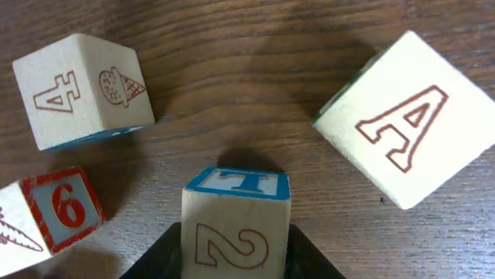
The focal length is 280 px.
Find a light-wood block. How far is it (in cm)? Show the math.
Position in the image: (410, 121)
Endpoints: (361, 71), (459, 169)
Apparent size = √((459 − 361)² + (169 − 71)²) = 139 px
True size ≈ 3.0 cm
Distance from the camera = focal length × true size / apparent size = 280 × 3.0 / 139 = 6.0 cm
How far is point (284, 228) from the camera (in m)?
0.074
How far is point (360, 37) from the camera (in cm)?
9.0
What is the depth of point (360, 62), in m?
0.091
